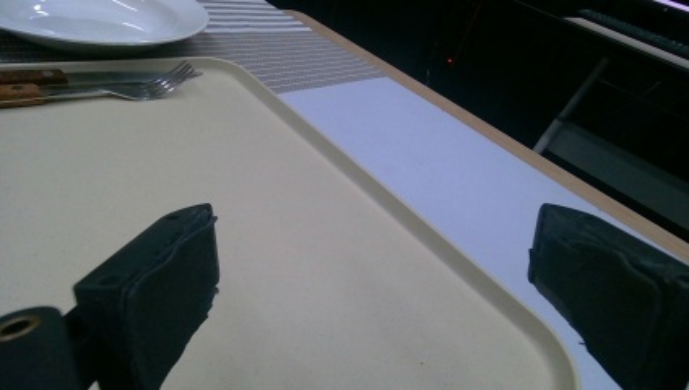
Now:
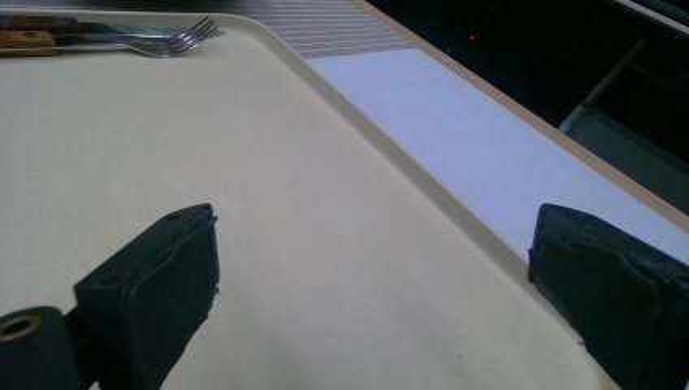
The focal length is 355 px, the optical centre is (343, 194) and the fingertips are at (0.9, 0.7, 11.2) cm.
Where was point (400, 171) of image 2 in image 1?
[368, 194]
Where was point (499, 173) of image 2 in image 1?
[466, 192]
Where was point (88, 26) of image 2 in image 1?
[72, 76]
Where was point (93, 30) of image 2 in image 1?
[77, 79]
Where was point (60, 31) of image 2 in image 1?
[46, 82]
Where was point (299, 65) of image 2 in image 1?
[271, 100]
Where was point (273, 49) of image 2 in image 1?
[247, 86]
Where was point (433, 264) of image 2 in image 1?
[401, 278]
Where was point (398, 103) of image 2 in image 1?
[368, 130]
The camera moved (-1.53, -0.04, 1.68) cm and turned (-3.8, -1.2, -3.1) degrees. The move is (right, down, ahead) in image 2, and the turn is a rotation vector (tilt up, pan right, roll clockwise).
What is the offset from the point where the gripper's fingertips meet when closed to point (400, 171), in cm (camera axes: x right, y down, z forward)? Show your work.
Match in image 1: (368, 194)
Lens distortion: small
Without the rotation = (368, 194) rotated by (3.8, 1.2, 3.1) degrees = (376, 172)
Shift in x = 376 - 400 = -24 px
Pixels from centre = 376 - 343 = 33 px
Depth = (focal length * move right - pixels from centre * move ahead) / shift = (355 * (-1.53) - 33 * 1.68) / (-24) = (-543.15 - 55.44) / (-24) = -598.59 / (-24) = 24.9 cm
Right of the camera = (x - centre x) * depth / focal length = (400 - 343) * 24.9 / 355 = 4.0 cm
Down from the camera = (y - centre y) * depth / focal length = (171 - 194) * 24.9 / 355 = -1.6 cm
From the fingertips = (right, down, depth) - fingertips = (4.0, -1.6, 24.9) - (0.9, 0.7, 11.2) = (3.1, -2.3, 13.7) cm
Between the fingers? no
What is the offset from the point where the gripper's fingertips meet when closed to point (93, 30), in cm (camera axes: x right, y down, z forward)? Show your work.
Match in image 1: (77, 79)
Lens distortion: small
Without the rotation = (77, 79) rotated by (3.8, 1.2, 3.1) degrees = (89, 40)
Shift in y = 40 - 30 = 10 px
Pixels from centre = 40 - 194 = -154 px
Depth = (focal length * move down - pixels from centre * move ahead) / shift = (355 * (-0.04) - (-154) * 1.68) / 10 = (-14.2 - (-258.72)) / 10 = 244.52 / 10 = 24.5 cm
Right of the camera ~ -17.5 cm
Down from the camera ~ -11.5 cm
From the fingertips = (right, down, depth) - fingertips = (-17.5, -11.5, 24.5) - (0.9, 0.7, 11.2) = (-18.4, -12.2, 13.3) cm
Between the fingers? no
